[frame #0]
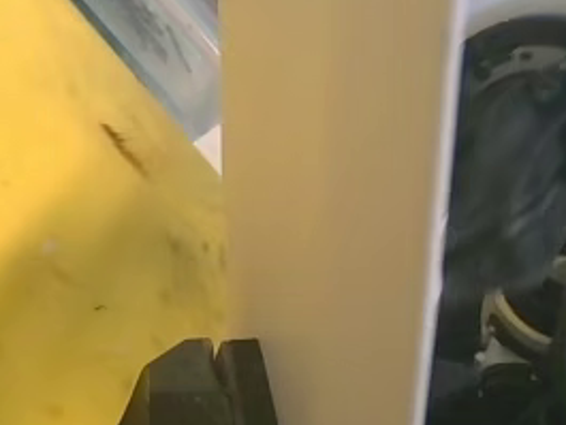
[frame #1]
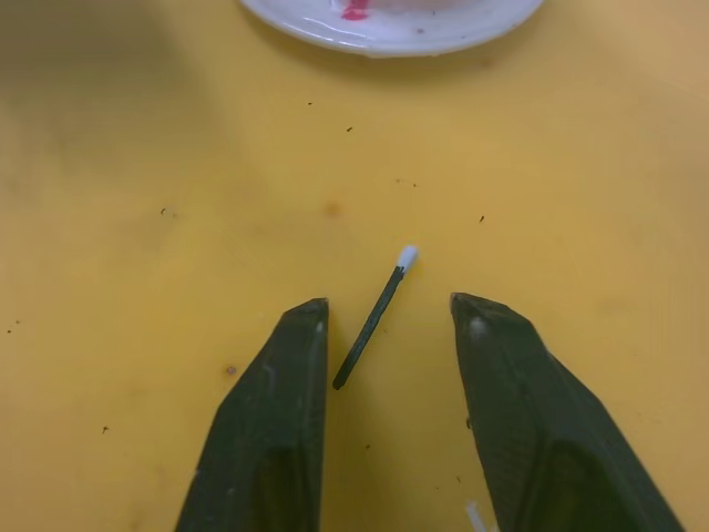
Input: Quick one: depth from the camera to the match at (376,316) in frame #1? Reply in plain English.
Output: The match at (376,316) in frame #1 has a depth from the camera of 10.7 cm.
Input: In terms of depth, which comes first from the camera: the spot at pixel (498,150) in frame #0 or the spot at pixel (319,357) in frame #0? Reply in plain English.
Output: Looking at the spot at pixel (498,150) in frame #0 and the spot at pixel (319,357) in frame #0, the camera sits closer to the spot at pixel (319,357) in frame #0.
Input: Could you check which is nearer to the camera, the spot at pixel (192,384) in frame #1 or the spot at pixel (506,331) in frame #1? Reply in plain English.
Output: Checking the spot at pixel (192,384) in frame #1 against the spot at pixel (506,331) in frame #1, the one with less depth is the spot at pixel (506,331) in frame #1.
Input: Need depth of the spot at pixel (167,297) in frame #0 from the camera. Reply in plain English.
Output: Looking through the camera, the spot at pixel (167,297) in frame #0 is about 31.6 cm away.
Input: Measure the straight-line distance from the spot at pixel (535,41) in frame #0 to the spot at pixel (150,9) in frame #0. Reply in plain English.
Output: The vector from the spot at pixel (535,41) in frame #0 to the spot at pixel (150,9) in frame #0 has a length of 30.8 cm.
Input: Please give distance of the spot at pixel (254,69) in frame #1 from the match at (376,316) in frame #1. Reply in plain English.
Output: A string stretched from the spot at pixel (254,69) in frame #1 to the match at (376,316) in frame #1 would measure 9.3 cm.
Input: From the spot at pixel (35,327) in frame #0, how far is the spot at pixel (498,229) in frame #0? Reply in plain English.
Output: As the crow flies, the spot at pixel (35,327) in frame #0 to the spot at pixel (498,229) in frame #0 is 13.2 cm.
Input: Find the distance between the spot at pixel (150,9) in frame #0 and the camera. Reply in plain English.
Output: The spot at pixel (150,9) in frame #0 sits 46.3 cm from the camera.
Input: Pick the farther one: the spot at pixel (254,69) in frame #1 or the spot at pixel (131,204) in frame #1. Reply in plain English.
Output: For the spot at pixel (254,69) in frame #1 versus the spot at pixel (131,204) in frame #1, the deeper object is the spot at pixel (254,69) in frame #1.
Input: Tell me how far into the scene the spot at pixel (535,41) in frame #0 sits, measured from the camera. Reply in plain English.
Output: In camera coordinates, the spot at pixel (535,41) in frame #0 has a depth of 19.2 cm.
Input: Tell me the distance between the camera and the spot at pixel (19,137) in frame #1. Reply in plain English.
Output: The depth of the spot at pixel (19,137) in frame #1 is 12.7 cm.
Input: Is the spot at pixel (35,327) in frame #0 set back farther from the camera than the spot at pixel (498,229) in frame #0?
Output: yes
